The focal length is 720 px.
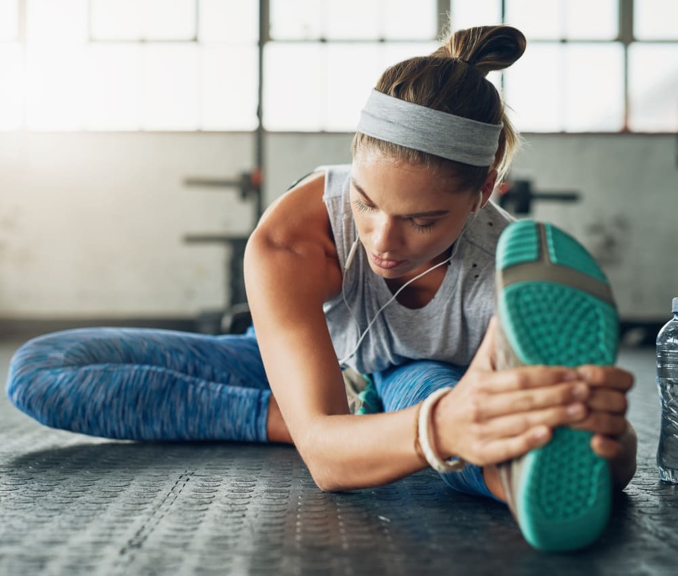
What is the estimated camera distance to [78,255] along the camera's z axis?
4.94 metres

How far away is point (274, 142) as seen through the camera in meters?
5.00

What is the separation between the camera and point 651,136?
495 cm

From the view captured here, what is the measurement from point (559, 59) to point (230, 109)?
7.39 feet

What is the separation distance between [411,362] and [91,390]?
2.00 ft

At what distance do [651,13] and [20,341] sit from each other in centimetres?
469

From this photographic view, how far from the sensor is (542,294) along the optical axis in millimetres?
652

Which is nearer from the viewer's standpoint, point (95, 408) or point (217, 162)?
point (95, 408)

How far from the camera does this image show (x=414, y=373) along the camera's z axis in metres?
1.17

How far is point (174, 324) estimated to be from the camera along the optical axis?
195 inches

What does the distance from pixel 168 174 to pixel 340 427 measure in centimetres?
438

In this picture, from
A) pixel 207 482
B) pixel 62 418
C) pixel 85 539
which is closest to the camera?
pixel 85 539

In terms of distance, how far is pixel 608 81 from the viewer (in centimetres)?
489

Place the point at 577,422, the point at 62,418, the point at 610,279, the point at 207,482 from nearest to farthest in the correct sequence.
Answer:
the point at 577,422 < the point at 207,482 < the point at 62,418 < the point at 610,279

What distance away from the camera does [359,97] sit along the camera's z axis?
4.93m

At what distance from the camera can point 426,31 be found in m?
4.89

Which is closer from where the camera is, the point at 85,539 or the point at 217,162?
the point at 85,539

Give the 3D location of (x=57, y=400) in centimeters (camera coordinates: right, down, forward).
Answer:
(-53, 21, 136)

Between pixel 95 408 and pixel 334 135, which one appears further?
pixel 334 135

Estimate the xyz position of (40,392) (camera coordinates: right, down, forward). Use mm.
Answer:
(-560, 196, 1357)

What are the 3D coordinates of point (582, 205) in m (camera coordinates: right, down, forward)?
(1.67, -0.57, 4.97)

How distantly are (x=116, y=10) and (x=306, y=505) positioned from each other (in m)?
4.71

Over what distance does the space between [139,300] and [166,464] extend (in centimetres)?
387
